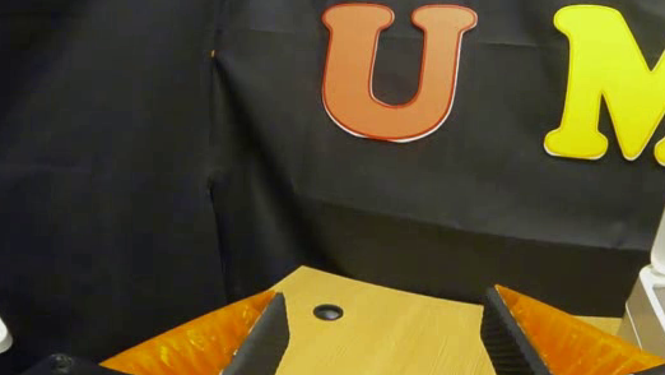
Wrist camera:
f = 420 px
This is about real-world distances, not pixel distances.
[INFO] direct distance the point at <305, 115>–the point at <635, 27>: 0.658 m
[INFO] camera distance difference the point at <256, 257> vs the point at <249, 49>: 0.130 m
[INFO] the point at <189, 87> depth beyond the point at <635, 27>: 0.299 m
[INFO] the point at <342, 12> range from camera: 0.741 m
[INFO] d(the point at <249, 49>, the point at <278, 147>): 0.246 m
